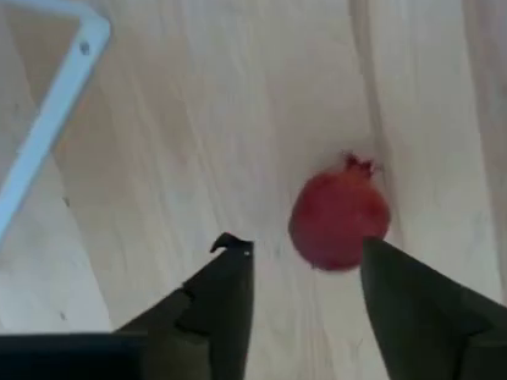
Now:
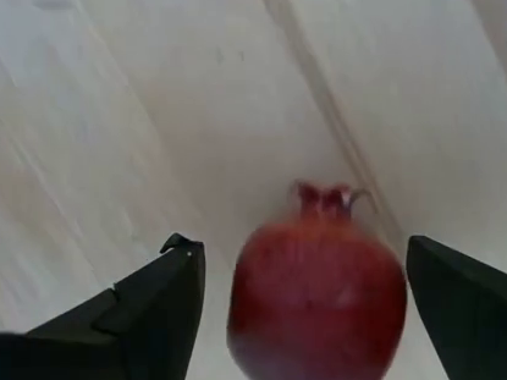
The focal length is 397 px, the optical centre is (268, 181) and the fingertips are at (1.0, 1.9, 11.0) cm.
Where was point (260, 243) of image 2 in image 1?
[321, 178]
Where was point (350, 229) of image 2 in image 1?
[370, 184]
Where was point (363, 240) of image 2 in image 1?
[375, 192]
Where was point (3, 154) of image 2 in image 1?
[169, 89]
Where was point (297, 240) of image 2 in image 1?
[340, 182]
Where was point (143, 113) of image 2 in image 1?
[265, 91]
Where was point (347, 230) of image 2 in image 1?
[368, 184]
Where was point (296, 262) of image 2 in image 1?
[337, 193]
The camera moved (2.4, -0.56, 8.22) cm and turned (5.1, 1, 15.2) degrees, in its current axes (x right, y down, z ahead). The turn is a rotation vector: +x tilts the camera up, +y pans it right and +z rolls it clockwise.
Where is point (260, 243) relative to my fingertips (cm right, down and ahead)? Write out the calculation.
Same point in image 1: (321, 178)
Lens distortion: small
Without the rotation = (321, 178) rotated by (-5.1, -1, -15.2) degrees = (316, 200)
Disparity in x = 316 − 260 = 56 px
Pixels from centre = 316 − 268 = 48 px
Depth = (focal length × move right − pixels from centre × move ahead) / disparity = (397 × 2.4 − 48 × 8.22) / 56 = (952.8 − 394.56) / 56 = 558.24 / 56 = 10.0 cm
Right of the camera = (x − centre x) × depth / focal length = (260 − 268) × 10.0 / 397 = -0.2 cm
Down from the camera = (y − centre y) × depth / focal length = (243 − 181) × 10.0 / 397 = 1.6 cm
Offset = (right, down, depth) − fingertips = (-0.2, 1.6, 10.0) − (1.0, 1.9, 11.0) = (-1.2, -0.3, -1.0) cm
Between the fingers? yes
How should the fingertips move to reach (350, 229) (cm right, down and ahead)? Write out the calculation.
Same point in image 1: (370, 184)
Lens distortion: small
Without the rotation = (370, 184) rotated by (-5.1, -1, -15.2) degrees = (365, 193)
Disparity in y = 193 − 229 = -36 px
Pixels from centre = 193 − 181 = 12 px
Depth = (focal length × move down − pixels from centre × move ahead) / disparity = (397 × (-0.56) − 12 × 8.22) / (-36) = (-222.32 − 98.64) / (-36) = -320.96 / (-36) = 8.9 cm
Right of the camera = (x − centre x) × depth / focal length = (350 − 268) × 8.9 / 397 = 1.8 cm
Down from the camera = (y − centre y) × depth / focal length = (229 − 181) × 8.9 / 397 = 1.1 cm
Offset = (right, down, depth) − fingertips = (1.8, 1.1, 8.9) − (1.0, 1.9, 11.0) = (0.8, -0.8, -2.1) cm
Between the fingers? maybe
